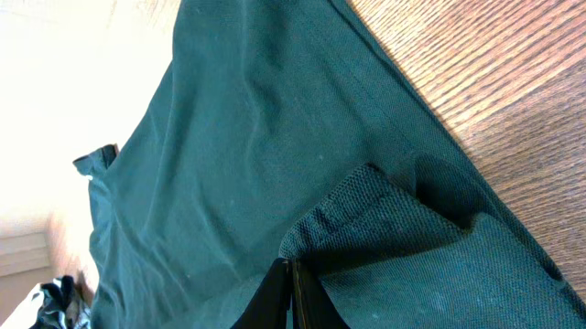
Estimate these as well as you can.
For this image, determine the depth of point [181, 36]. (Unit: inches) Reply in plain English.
Point [181, 36] sits about 10.5 inches away.
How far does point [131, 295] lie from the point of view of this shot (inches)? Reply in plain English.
Estimated at 16.8 inches.
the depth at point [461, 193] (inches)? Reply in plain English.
Roughly 5.3 inches.
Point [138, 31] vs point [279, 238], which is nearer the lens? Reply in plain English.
Point [279, 238], it seems.
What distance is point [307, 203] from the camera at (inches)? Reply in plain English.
7.8 inches, roughly.
